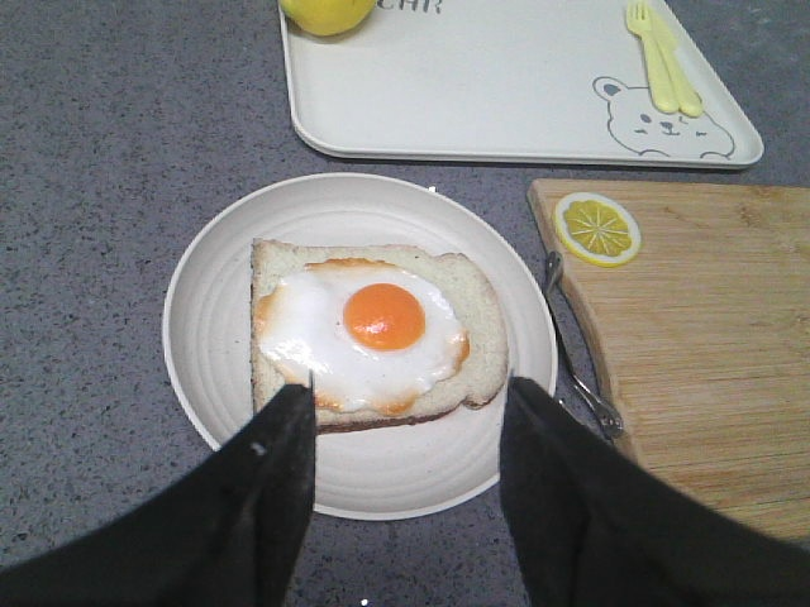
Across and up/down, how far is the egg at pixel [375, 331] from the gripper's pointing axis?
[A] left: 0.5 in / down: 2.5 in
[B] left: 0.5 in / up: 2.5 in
[A]

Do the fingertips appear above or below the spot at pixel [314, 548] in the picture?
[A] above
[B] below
[A]

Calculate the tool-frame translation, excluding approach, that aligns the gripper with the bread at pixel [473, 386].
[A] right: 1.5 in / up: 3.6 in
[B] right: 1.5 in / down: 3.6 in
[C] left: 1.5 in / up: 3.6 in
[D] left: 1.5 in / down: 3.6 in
[B]

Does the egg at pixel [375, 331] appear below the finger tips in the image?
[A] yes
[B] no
[B]

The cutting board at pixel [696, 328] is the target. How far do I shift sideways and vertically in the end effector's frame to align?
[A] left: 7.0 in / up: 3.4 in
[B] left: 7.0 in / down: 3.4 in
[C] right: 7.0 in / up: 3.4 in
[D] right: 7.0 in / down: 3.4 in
[D]

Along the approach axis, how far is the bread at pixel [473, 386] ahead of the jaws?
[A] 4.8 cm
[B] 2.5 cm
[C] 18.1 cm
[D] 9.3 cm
[C]

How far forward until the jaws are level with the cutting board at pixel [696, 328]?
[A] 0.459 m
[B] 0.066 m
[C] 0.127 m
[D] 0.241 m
[D]

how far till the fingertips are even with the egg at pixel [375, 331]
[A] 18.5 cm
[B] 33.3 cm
[A]

